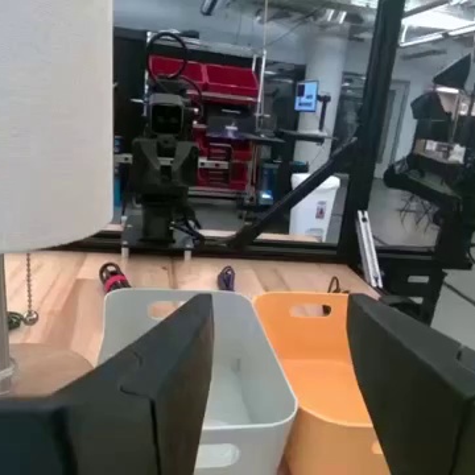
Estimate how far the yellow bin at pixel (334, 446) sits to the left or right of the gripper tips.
Right by 48mm.

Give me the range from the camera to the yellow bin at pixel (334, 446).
~279mm.

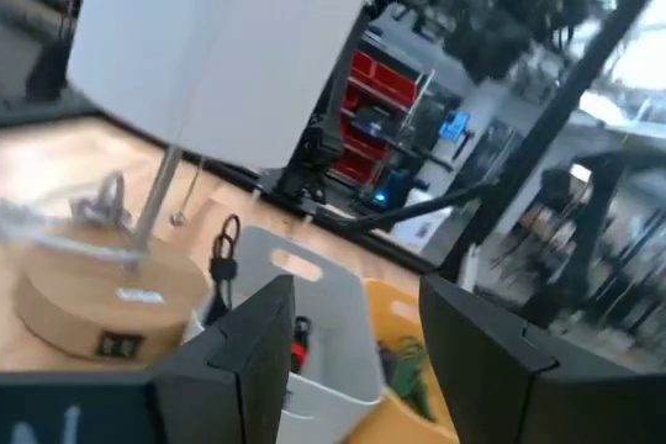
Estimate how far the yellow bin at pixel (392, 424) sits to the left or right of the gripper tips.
Right by 37mm.

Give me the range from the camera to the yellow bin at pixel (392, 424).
~275mm.

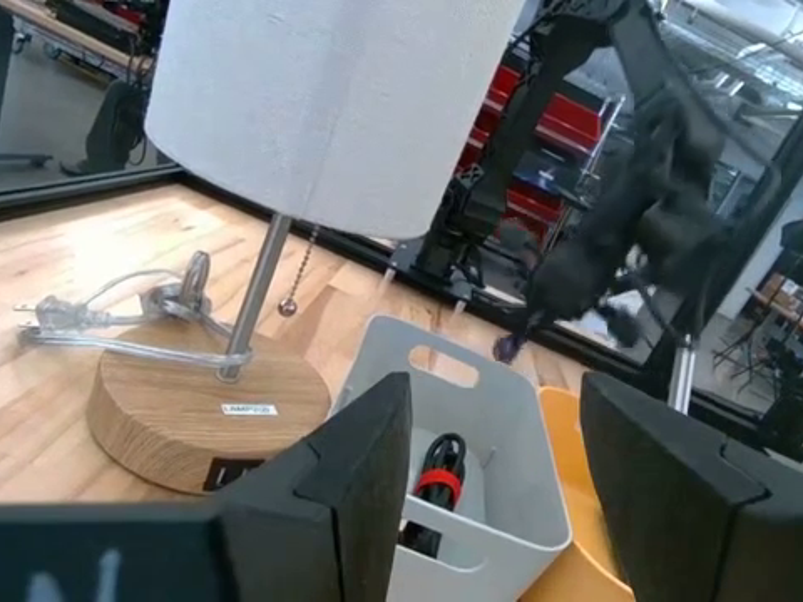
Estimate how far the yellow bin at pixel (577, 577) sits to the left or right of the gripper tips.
Right by 54mm.

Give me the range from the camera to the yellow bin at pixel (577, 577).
~273mm.

